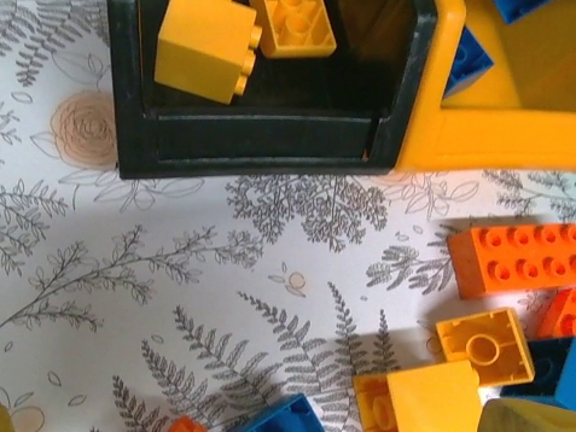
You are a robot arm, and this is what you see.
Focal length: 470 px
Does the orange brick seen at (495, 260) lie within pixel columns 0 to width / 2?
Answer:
no
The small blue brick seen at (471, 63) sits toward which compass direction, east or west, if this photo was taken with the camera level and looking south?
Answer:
west
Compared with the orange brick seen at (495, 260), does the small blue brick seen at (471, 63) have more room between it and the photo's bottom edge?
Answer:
yes
